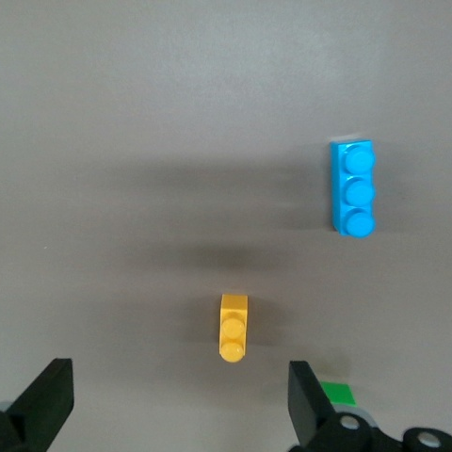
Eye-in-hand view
the block located at (234, 327) left/right from fingers:
right: 4.2 cm
the block located at (234, 327) approach depth from the gripper tips:
23.8 cm
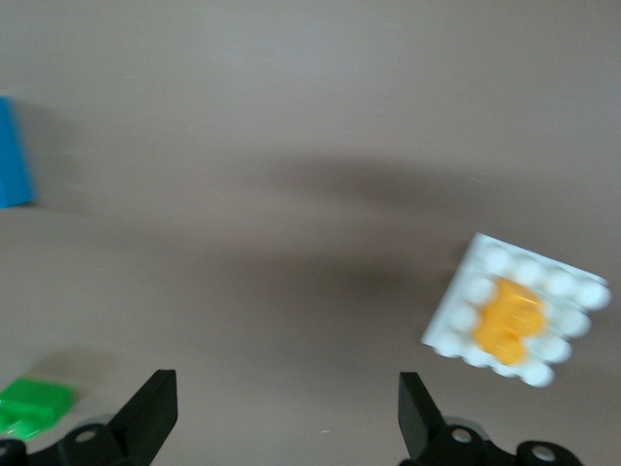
the green plastic brick located at (31, 405) left/right from fingers:
left: 30.0 cm
the green plastic brick located at (31, 405) approach depth from the gripper tips:
23.4 cm
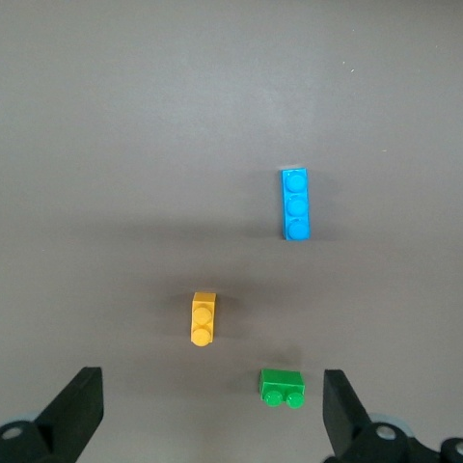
the yellow block located at (203, 318) left/right from fingers:
left: 3.9 cm
the blue three-stud brick located at (294, 204) approach depth from the gripper tips:
32.4 cm
